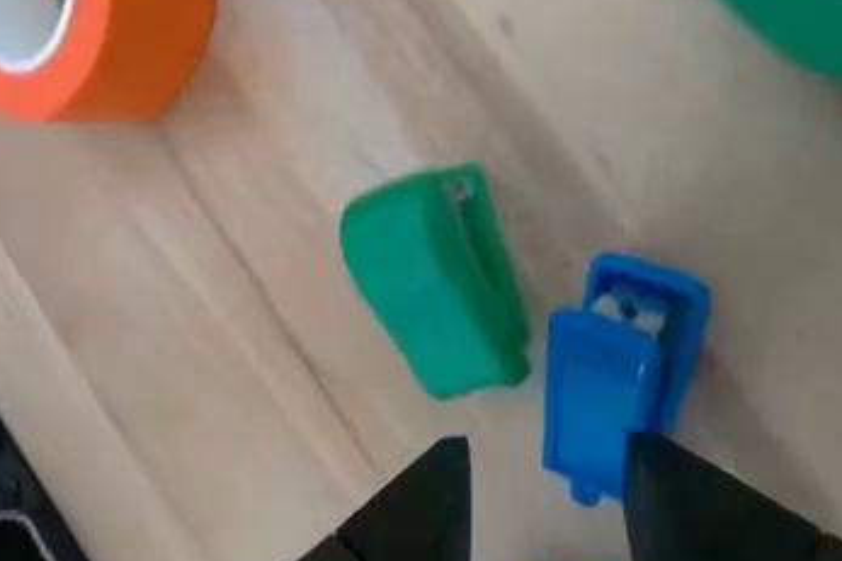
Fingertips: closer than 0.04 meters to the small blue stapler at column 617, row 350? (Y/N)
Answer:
Y
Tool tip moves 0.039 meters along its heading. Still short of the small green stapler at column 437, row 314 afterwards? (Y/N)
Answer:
N
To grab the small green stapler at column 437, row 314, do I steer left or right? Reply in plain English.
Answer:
Left, I think.
